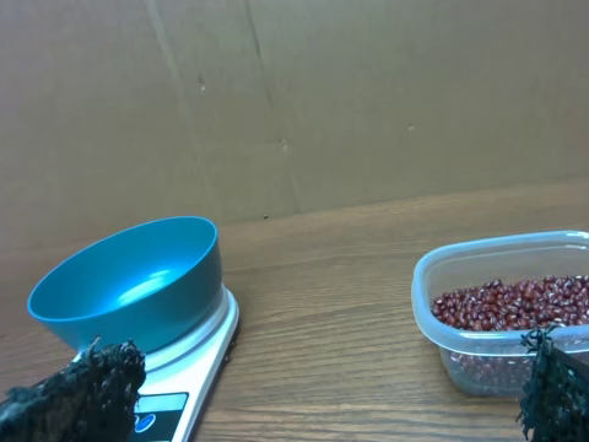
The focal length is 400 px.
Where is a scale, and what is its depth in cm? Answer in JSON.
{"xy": [185, 364], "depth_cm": 34.4}
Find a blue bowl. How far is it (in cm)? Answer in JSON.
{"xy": [123, 268], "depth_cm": 42.9}
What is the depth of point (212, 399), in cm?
33.3
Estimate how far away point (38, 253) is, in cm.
72.2
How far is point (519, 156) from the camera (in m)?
0.57
